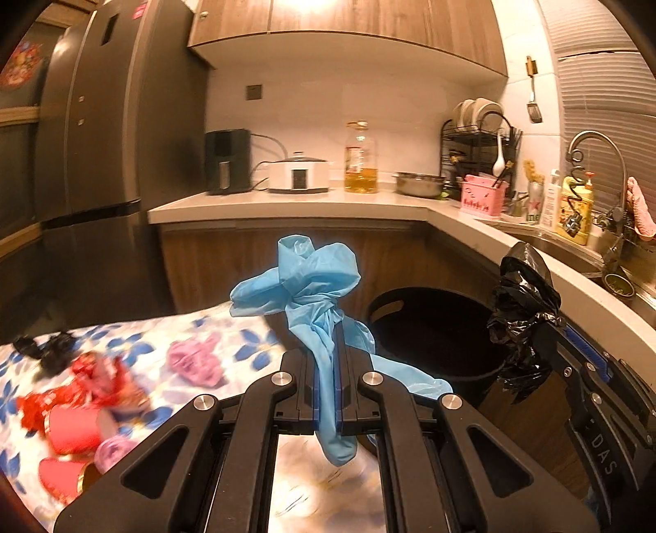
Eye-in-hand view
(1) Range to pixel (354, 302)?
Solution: About 93.7cm.
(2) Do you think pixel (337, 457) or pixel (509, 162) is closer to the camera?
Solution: Pixel (337, 457).
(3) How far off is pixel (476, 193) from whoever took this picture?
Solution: About 72.9cm.
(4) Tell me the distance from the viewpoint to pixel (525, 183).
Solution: About 85.0cm.
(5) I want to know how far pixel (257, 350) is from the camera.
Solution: About 38.2cm.
